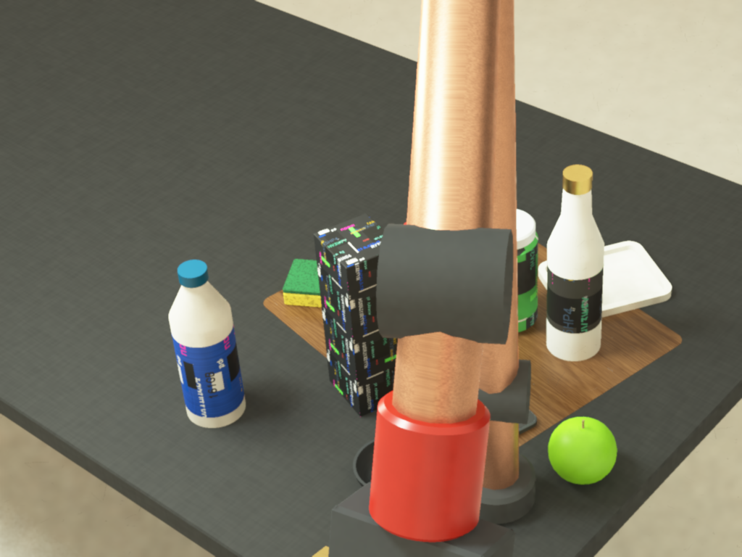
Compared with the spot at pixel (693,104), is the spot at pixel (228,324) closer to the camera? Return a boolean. true
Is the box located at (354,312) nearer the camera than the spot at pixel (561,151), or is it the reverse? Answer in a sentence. The box located at (354,312) is nearer the lens.
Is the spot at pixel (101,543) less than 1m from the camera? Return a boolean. false
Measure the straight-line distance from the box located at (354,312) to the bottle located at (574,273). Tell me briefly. Roughly 0.24m in a straight line.
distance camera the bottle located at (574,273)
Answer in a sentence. Its depth is about 1.61m.
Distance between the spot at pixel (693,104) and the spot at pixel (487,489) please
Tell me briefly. Close to 2.08m.
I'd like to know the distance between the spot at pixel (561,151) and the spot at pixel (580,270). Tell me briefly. Roughly 0.43m.
